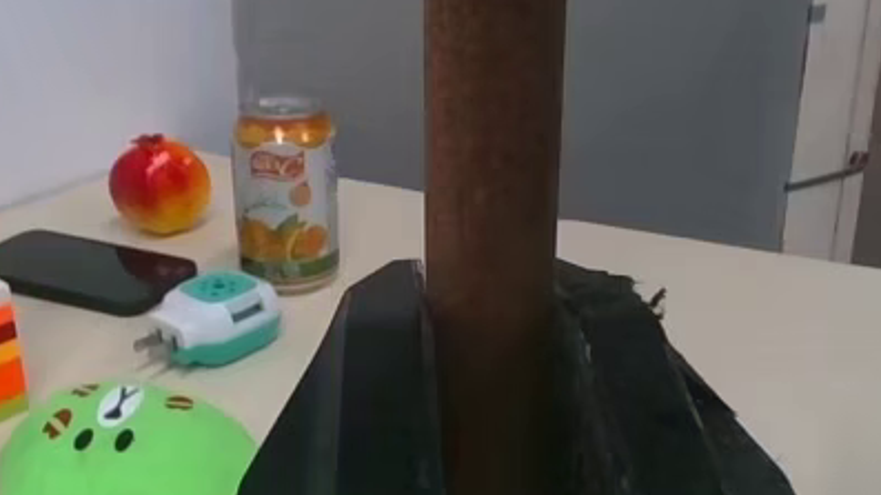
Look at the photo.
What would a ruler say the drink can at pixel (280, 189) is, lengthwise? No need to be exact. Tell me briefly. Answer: It comes to about 0.12 metres.
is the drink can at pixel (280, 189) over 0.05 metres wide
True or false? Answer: True
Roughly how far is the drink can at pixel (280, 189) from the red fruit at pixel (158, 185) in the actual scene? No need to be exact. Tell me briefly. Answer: Best guess: 0.14 metres.
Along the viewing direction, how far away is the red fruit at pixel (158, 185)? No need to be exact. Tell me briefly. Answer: It's about 0.63 metres away.
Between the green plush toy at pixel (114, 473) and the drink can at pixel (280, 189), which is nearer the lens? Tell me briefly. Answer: Pretty sure it's the green plush toy.
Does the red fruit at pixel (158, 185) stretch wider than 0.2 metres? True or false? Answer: False
